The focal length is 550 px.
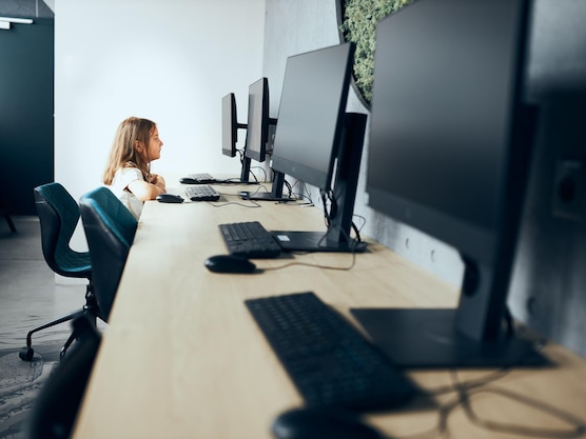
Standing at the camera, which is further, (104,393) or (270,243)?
(270,243)

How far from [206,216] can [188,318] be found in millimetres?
1170

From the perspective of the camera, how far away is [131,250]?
152cm

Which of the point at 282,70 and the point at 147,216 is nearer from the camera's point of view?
the point at 147,216

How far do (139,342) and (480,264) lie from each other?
1.82ft

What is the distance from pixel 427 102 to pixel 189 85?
12.1 feet

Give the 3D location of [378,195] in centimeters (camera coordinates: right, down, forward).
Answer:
(18, -5, 117)

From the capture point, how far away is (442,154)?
35.3 inches

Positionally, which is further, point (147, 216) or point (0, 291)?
point (0, 291)

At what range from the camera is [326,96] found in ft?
4.87

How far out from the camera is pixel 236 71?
4.41 m

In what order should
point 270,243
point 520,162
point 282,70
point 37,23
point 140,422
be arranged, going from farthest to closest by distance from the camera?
point 37,23
point 282,70
point 270,243
point 520,162
point 140,422

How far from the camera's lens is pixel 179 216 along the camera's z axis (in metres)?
2.13

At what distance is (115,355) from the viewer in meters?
0.82

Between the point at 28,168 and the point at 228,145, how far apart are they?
411cm

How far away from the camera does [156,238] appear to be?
5.55ft

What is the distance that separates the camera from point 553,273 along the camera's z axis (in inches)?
38.1

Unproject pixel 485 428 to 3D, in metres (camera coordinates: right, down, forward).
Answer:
(0.23, 0.25, 0.66)

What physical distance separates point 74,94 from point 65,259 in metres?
1.90

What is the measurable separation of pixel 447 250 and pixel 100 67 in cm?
364

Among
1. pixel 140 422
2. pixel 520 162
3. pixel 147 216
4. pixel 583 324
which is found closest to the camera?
pixel 140 422

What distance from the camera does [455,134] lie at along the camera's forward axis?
86 centimetres

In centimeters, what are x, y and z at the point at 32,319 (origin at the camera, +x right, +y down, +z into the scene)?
(-161, 62, 342)
